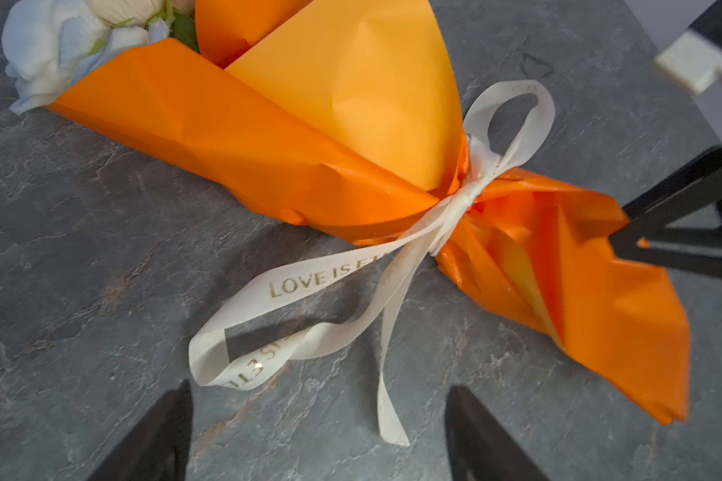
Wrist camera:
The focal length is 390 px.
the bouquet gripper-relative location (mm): right: 2, up: 51, forward: 161
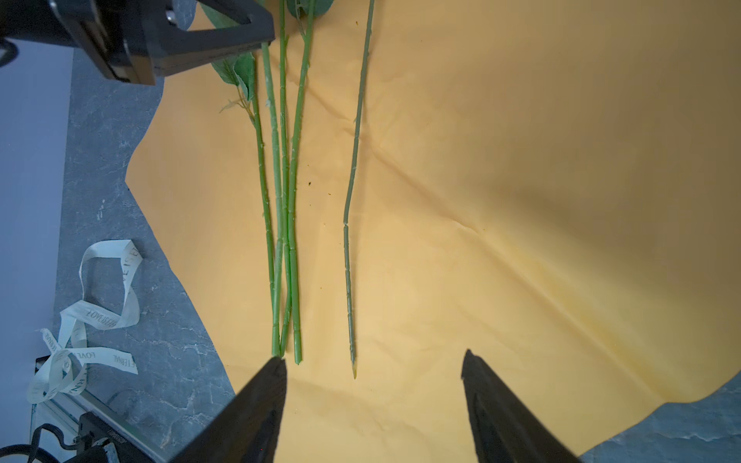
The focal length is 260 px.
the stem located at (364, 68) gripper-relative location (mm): left: 6, up: 99, forward: 206
